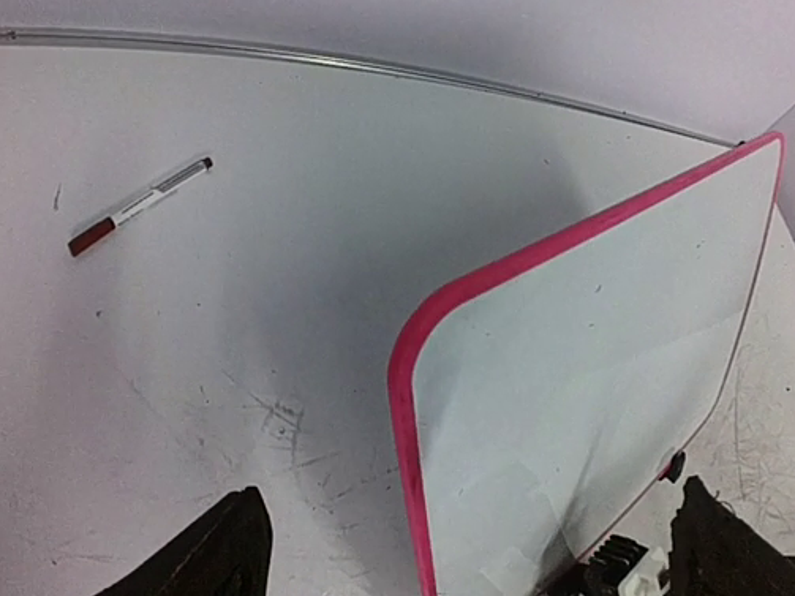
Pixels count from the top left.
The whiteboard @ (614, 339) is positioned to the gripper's right.
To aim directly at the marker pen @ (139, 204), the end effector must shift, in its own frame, down.
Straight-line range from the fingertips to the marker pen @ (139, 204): 39.8 centimetres.
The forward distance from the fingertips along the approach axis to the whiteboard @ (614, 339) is 13.9 centimetres.
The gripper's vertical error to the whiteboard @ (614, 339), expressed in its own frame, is 5.5 centimetres down.
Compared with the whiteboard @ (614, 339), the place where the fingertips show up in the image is lower.
